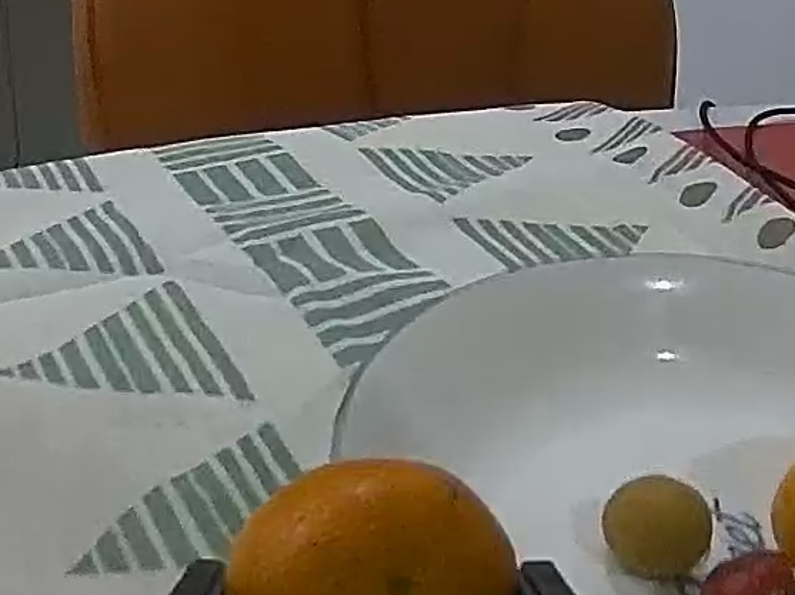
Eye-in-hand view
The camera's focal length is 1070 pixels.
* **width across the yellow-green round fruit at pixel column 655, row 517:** 2.7 cm
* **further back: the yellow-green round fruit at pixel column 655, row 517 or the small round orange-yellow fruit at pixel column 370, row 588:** the yellow-green round fruit
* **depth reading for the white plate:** 29.9 cm
